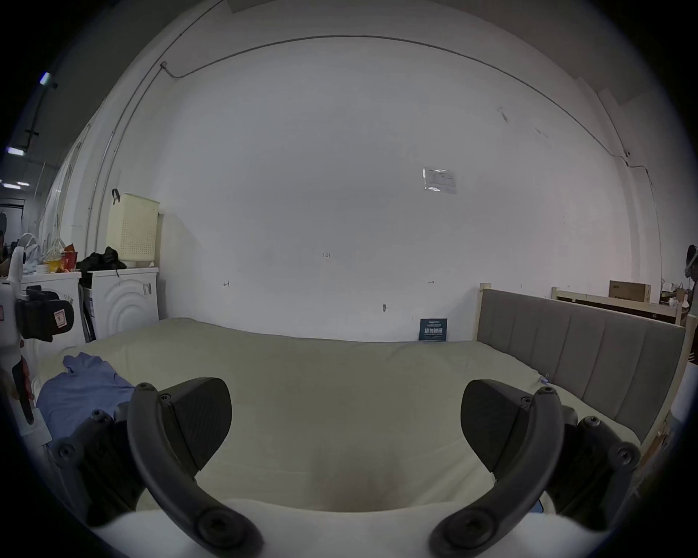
How far off is the surface at 484,244 from whoever took this picture?
[1] 1123 millimetres [2] 2405 millimetres
[1]
What is the Euclidean distance between the surface at 377,288 and the surface at 268,141?
[1] 3841 millimetres [2] 1182 millimetres [3] 2131 millimetres [4] 6922 millimetres
[2]
distance from camera to the surface at 478,175?
[1] 2283 millimetres [2] 1098 millimetres [3] 9861 millimetres [4] 4745 millimetres
[2]
What's the z-distance of the surface at 377,288 from the camera?
[1] 143 millimetres [2] 1142 millimetres [3] 572 millimetres [4] 286 millimetres
[2]
